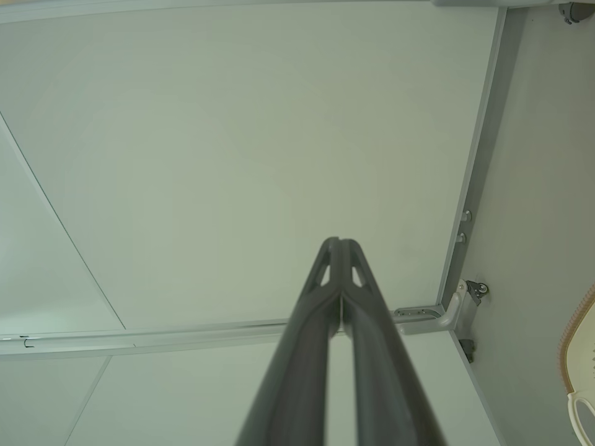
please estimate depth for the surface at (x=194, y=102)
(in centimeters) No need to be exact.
The surface at (x=194, y=102) sits 75 cm from the camera.
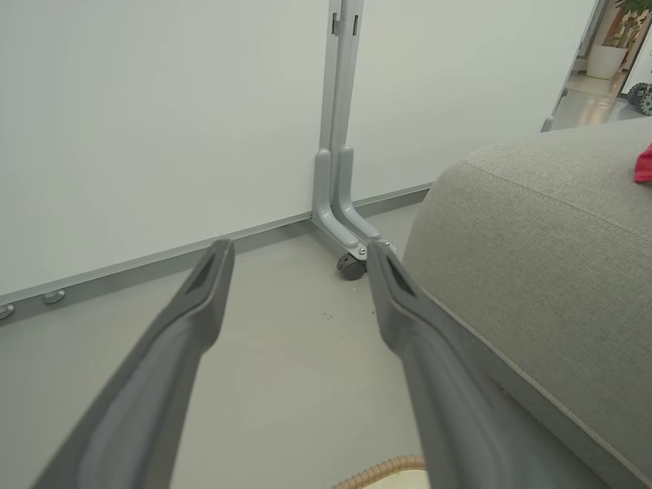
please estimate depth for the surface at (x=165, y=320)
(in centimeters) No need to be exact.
The surface at (x=165, y=320) sits 7 cm from the camera.
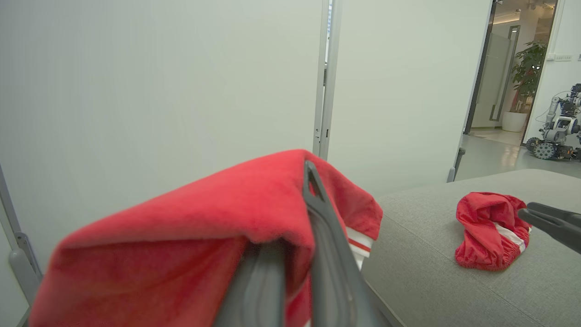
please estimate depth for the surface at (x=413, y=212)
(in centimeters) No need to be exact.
The surface at (x=413, y=212) sits 61 cm from the camera.
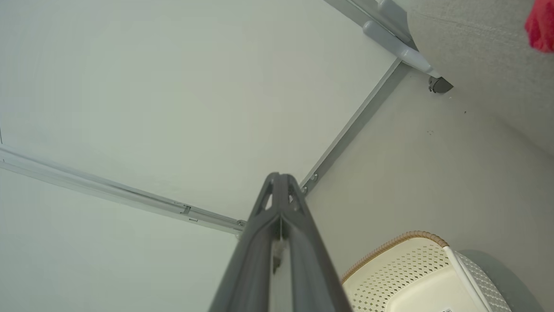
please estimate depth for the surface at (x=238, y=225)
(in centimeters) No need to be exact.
The surface at (x=238, y=225) sits 112 cm from the camera.
